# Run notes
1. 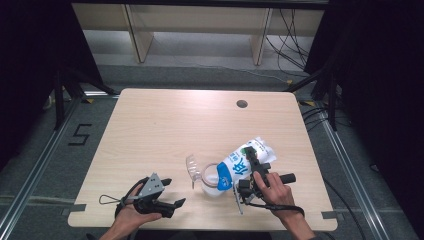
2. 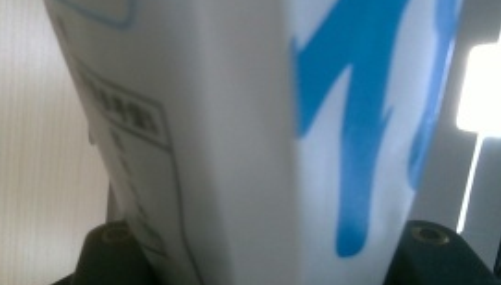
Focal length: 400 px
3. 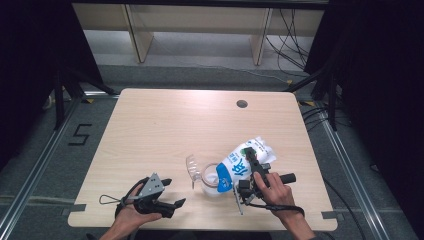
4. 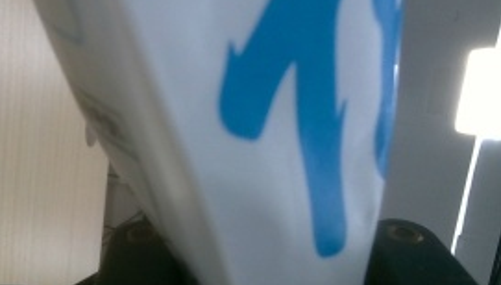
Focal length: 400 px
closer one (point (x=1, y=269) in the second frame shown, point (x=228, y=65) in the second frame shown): Point (x=228, y=65) in the second frame shown
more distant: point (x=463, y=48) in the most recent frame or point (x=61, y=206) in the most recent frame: Point (x=463, y=48) in the most recent frame
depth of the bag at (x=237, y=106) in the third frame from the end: 4.5 cm
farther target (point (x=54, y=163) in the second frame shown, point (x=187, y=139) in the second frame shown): Point (x=54, y=163) in the second frame shown
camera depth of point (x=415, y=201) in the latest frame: 218.7 cm
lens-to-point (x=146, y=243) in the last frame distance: 7.2 cm
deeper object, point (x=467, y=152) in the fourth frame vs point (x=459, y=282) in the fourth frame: Point (x=467, y=152) in the fourth frame
